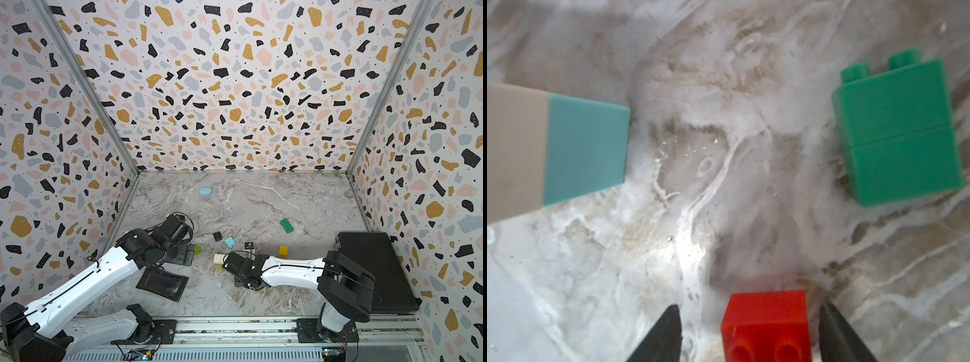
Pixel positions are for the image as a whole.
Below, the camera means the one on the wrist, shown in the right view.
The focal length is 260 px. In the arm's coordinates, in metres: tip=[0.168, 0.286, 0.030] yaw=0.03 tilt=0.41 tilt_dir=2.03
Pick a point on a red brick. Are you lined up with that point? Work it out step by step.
Red brick: at (766, 341)
Going straight down, the gripper lands at: (753, 319)
Error right in the image ≈ 0.005 m
Error up in the image ≈ -0.006 m
Image right, in the arm's axes = (cos(yaw), sin(yaw)) = (cos(0.03), sin(0.03)) = (1.000, 0.030)
Image up, in the arm's axes = (-sin(yaw), cos(yaw)) = (-0.030, 1.000)
Move = error right × image right + error up × image up = 0.005 × (1.000, 0.030) + (-0.006) × (-0.030, 1.000) = (0.005, -0.006) m
New position = tip + move = (0.168, 0.286) + (0.005, -0.006) = (0.173, 0.280) m
Distance to move = √(0.005² + (-0.006)²) = 0.008 m
Lined up (within 0.02 m)? 0.008 < 0.02, so yes
